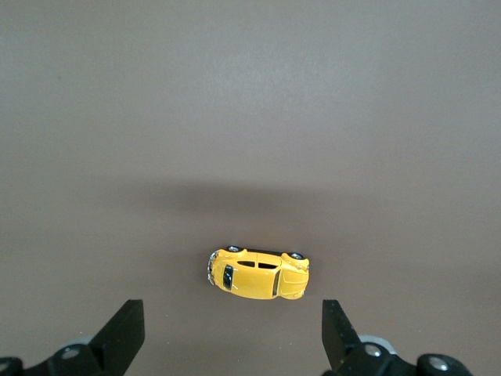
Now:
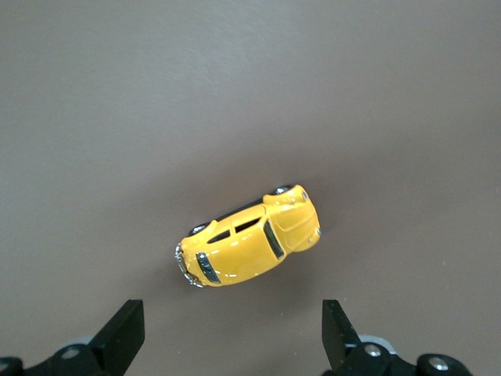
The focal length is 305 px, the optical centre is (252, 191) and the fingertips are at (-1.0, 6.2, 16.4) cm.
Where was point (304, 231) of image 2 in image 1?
[295, 288]
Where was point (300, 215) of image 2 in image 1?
[299, 277]
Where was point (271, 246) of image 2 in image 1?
[273, 286]
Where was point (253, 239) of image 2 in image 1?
[266, 276]
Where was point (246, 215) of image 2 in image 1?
[268, 259]
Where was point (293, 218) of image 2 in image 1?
[294, 278]
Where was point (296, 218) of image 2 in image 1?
[296, 278]
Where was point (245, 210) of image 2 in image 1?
[268, 255]
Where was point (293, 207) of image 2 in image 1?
[297, 271]
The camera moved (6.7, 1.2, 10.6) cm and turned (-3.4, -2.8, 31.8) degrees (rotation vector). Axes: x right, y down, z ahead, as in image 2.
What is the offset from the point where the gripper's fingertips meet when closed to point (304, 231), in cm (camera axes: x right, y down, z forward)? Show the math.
Match in image 1: (295, 288)
Lens distortion: small
Corrected for the turn = (295, 288) rotated by (3.4, 2.8, -31.8) degrees = (349, 229)
Shift in x = 349 - 304 = 45 px
Pixels from centre = 349 - 252 = 97 px
Depth = (focal length × move right - pixels from centre × move ahead) / shift = (305 × 6.7 - 97 × 10.6) / 45 = (2043.5 - 1028.2) / 45 = 1015.3 / 45 = 22.6 cm
Right of the camera = (x - centre x) × depth / focal length = (304 - 252) × 22.6 / 305 = 3.9 cm
Down from the camera = (y - centre y) × depth / focal length = (231 - 191) × 22.6 / 305 = 3.0 cm
Offset = (right, down, depth) - fingertips = (3.9, 3.0, 22.6) - (-1.0, 6.2, 16.4) = (4.9, -3.2, 6.2) cm
If I closed now, would that point be between the fingertips? no
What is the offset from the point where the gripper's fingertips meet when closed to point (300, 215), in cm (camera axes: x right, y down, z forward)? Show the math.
Match in image 1: (299, 277)
Lens distortion: small
Corrected for the turn = (299, 277) rotated by (3.4, 2.8, -31.8) degrees = (347, 218)
Shift in x = 347 - 300 = 47 px
Pixels from centre = 347 - 252 = 95 px
Depth = (focal length × move right - pixels from centre × move ahead) / shift = (305 × 6.7 - 95 × 10.6) / 47 = (2043.5 - 1007) / 47 = 1036.5 / 47 = 22.1 cm
Right of the camera = (x - centre x) × depth / focal length = (300 - 252) × 22.1 / 305 = 3.5 cm
Down from the camera = (y - centre y) × depth / focal length = (215 - 191) × 22.1 / 305 = 1.7 cm
Offset = (right, down, depth) - fingertips = (3.5, 1.7, 22.1) - (-1.0, 6.2, 16.4) = (4.5, -4.5, 5.7) cm
If I closed now, would that point be between the fingertips? no
